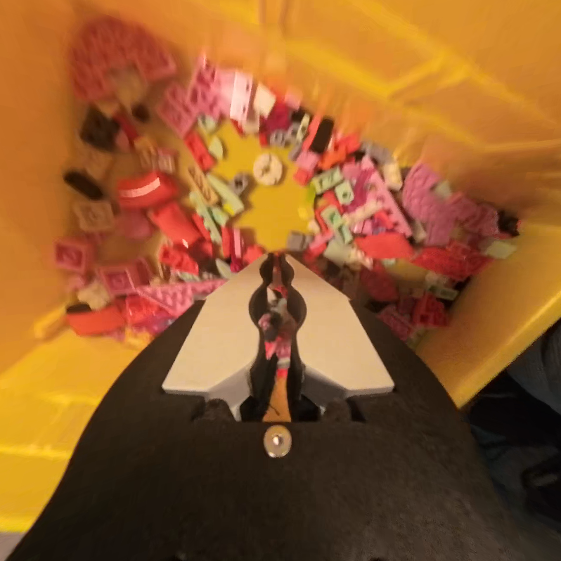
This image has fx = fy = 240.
- What depth would a depth sensor at the camera report for the yellow bin at (x=394, y=45)? Use a full sentence.
- The yellow bin at (x=394, y=45) lies at roughly 6.1 centimeters from the camera.
- What depth would a depth sensor at the camera report for the surface at (x=518, y=352)? Use a full sentence.
- The surface at (x=518, y=352) lies at roughly 14.3 centimeters from the camera.
- What depth would a depth sensor at the camera report for the surface at (x=173, y=143)? Use a full sentence.
- The surface at (x=173, y=143) lies at roughly 12.4 centimeters from the camera.
- What depth would a depth sensor at the camera report for the surface at (x=417, y=189)? Use a full sentence.
- The surface at (x=417, y=189) lies at roughly 13.4 centimeters from the camera.
